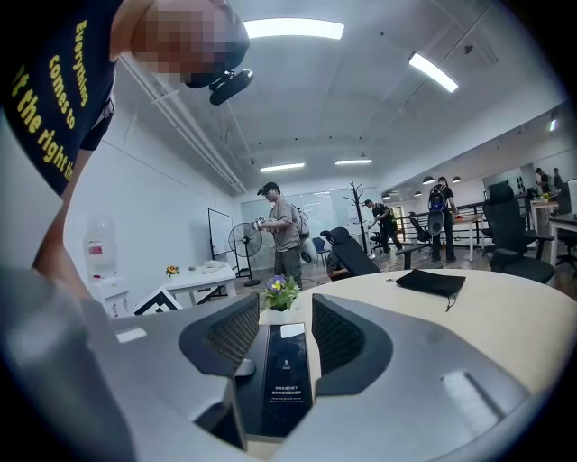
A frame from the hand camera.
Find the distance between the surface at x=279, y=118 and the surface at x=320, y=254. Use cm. Close to 406.0 cm.
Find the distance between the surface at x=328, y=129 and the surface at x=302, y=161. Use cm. Close to 143.9 cm.
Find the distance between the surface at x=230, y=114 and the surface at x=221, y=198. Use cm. Close to 224.0 cm.
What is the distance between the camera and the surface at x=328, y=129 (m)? Approximately 3.213 m.
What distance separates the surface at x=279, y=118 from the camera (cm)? It's about 269.2 cm away.
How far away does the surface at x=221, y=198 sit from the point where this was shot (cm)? Estimated at 372.7 cm.
